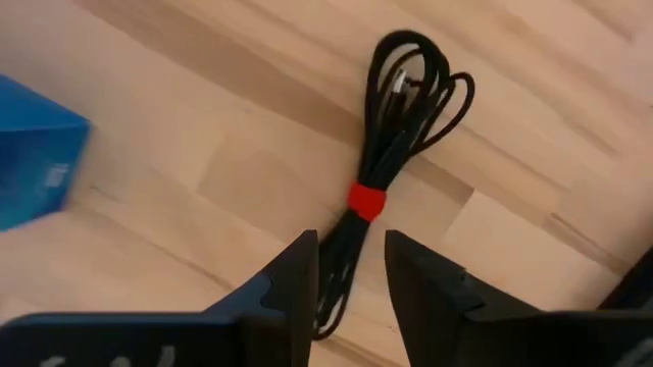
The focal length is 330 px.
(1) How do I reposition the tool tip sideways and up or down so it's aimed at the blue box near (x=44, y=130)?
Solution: Slide 0.154 meters left and 0.023 meters up.
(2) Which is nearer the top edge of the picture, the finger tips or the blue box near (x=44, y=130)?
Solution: The blue box near (x=44, y=130) is nearer the top of the picture than the finger tips.
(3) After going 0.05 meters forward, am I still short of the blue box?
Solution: Yes.
